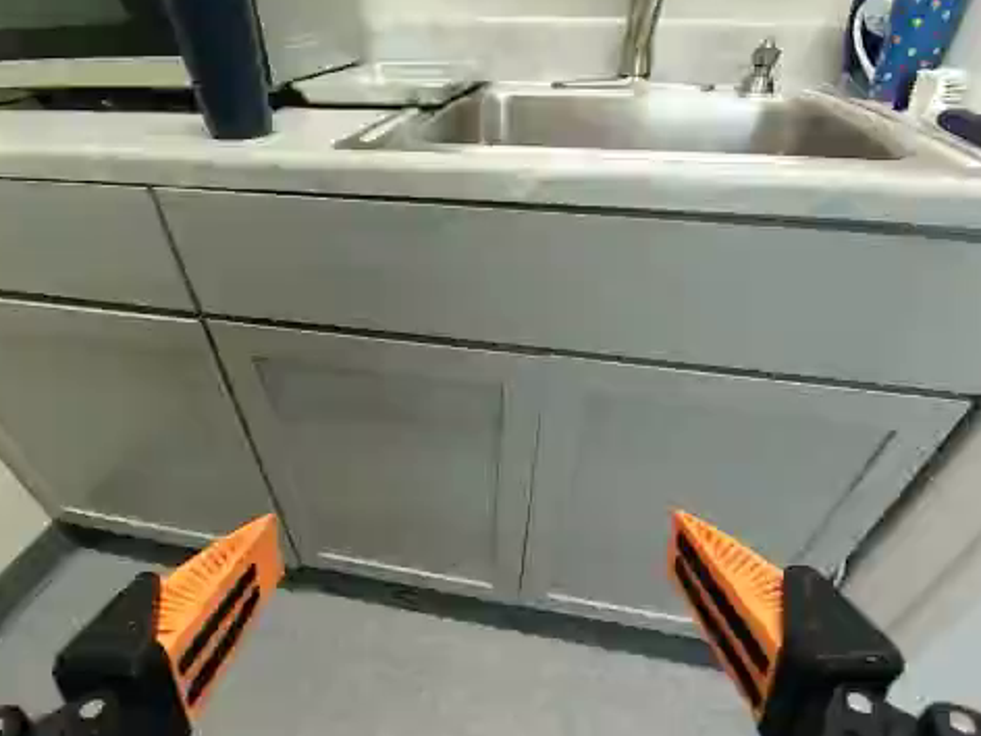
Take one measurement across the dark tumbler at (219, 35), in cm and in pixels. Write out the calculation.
Physical span ≈ 7.9 cm
Edges: (180, 46), (255, 25)
Span in pixels = √((255 - 180)² + (46 - 25)²) = 78 px
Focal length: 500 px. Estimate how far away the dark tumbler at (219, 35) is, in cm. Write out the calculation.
Depth = focal length · physical span / span in pixels = 500 · 7.9 / 78 = 50.6 cm
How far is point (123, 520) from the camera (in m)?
1.036
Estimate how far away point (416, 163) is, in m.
0.481
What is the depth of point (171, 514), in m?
1.003
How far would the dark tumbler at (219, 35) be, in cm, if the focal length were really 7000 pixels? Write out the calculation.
Depth = focal length · physical span / span in pixels = 7000 · 7.9 / 78 = 709.0 cm
